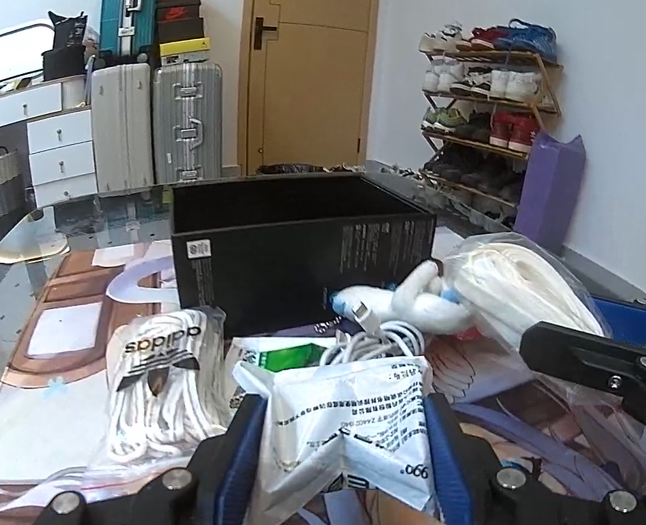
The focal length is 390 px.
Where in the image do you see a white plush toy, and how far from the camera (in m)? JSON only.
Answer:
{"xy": [425, 299], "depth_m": 0.209}

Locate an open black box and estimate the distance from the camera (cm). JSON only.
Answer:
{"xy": [300, 252], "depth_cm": 23.9}

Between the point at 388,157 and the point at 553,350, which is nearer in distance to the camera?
the point at 553,350

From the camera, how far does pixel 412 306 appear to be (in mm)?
210

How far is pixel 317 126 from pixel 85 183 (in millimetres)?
1557

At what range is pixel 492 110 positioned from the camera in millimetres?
1588

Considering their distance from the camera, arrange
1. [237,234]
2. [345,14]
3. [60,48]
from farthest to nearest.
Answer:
1. [345,14]
2. [60,48]
3. [237,234]

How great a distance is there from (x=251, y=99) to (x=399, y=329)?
2.420 m

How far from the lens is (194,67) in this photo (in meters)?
1.657

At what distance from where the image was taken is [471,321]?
0.196 m

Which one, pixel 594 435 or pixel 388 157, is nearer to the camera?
pixel 594 435

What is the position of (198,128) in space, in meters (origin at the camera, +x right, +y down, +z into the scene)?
(-0.616, -0.666, 1.788)

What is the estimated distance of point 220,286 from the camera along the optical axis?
228mm

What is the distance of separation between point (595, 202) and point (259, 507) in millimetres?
1727

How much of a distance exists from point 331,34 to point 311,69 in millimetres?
288

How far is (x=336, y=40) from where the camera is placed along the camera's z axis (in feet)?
7.746

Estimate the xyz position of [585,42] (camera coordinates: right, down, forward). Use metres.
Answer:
(1.069, -0.969, 1.184)

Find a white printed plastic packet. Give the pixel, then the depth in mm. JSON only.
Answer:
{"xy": [349, 427], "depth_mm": 114}

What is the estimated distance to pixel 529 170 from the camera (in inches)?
53.55

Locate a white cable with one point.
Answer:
(381, 339)

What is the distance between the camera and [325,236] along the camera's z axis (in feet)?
0.790
